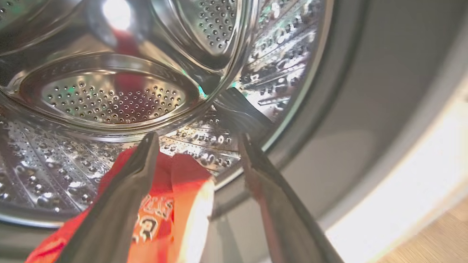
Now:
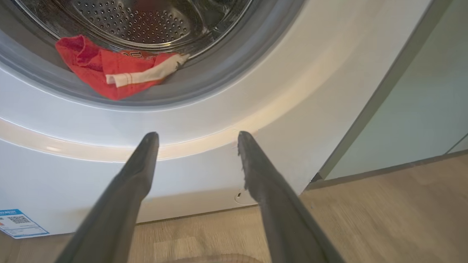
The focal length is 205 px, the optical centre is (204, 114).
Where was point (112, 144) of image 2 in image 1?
out of view
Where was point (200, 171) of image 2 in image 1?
out of view
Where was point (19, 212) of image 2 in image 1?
out of view
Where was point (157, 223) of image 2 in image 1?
out of view
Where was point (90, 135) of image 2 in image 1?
out of view
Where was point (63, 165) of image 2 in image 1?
out of view
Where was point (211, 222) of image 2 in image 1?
out of view
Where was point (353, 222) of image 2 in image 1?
out of view
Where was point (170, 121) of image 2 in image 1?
out of view
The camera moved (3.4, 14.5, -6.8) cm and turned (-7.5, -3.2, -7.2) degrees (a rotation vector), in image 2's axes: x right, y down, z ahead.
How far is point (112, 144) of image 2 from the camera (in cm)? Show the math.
Match in image 1: out of view, so can't triangulate
Depth ≈ 27.3 cm
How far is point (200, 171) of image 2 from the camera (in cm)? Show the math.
Match in image 1: out of view, so can't triangulate
Depth ≈ 32.4 cm
